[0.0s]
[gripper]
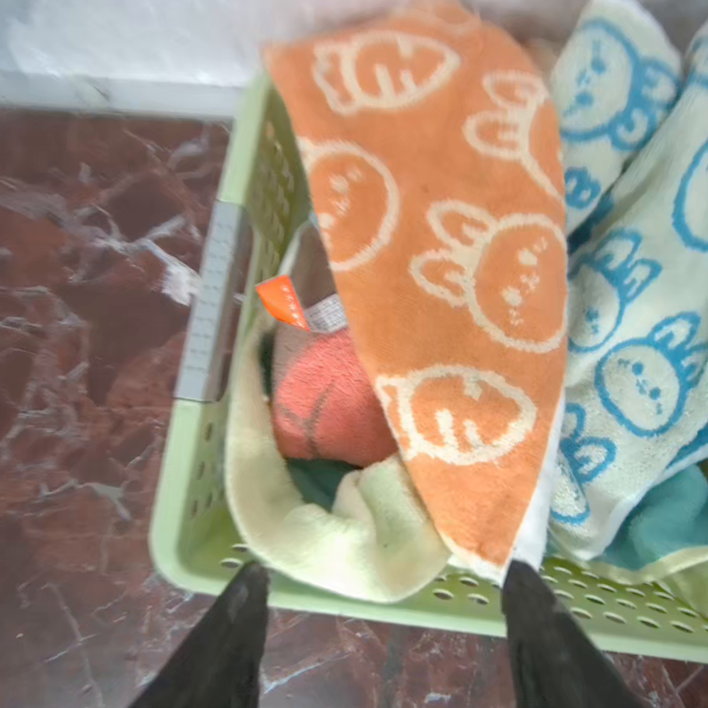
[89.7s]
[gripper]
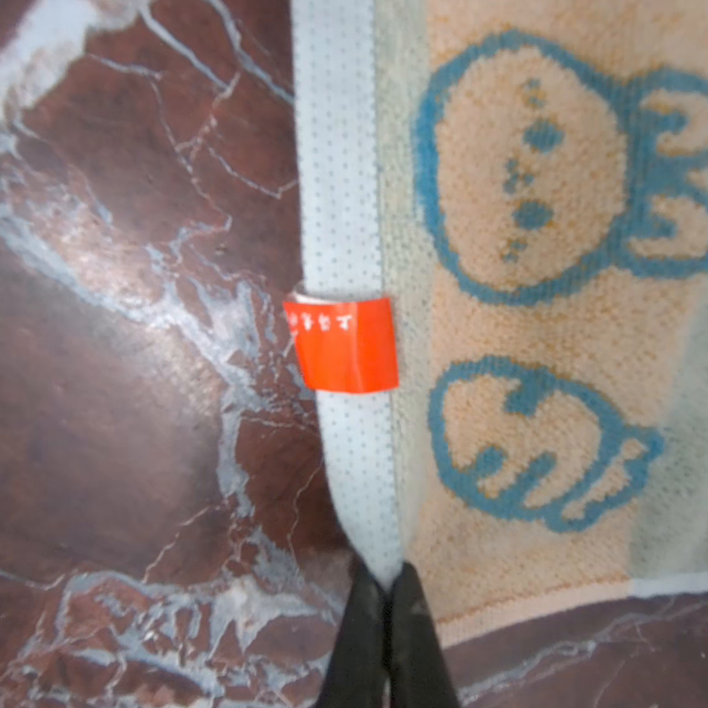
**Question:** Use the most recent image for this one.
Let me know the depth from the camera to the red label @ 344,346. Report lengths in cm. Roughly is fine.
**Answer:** 9

